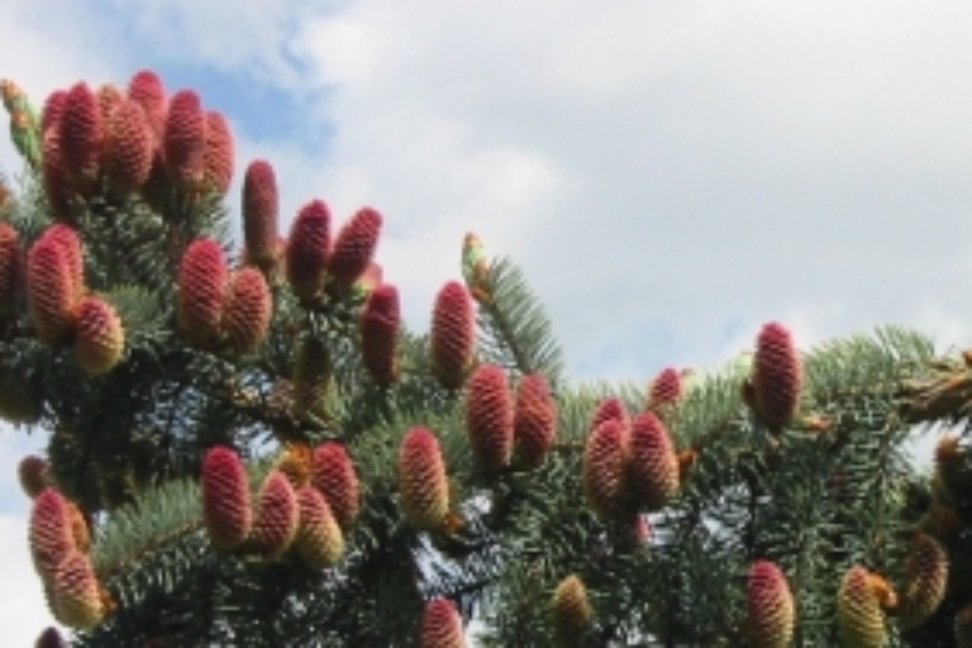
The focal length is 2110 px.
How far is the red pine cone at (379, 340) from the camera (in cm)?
252.9
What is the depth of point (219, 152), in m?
2.71
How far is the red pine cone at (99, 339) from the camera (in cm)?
238.9
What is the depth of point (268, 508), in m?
2.25
